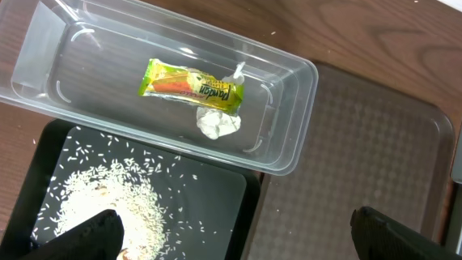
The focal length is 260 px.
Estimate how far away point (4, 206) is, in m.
0.32
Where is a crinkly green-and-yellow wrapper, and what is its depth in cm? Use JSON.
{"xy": [172, 83], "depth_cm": 33.7}
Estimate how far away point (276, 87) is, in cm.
38.4
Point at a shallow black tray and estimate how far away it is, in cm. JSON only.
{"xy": [228, 242], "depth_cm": 37.2}
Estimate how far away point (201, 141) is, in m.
0.37
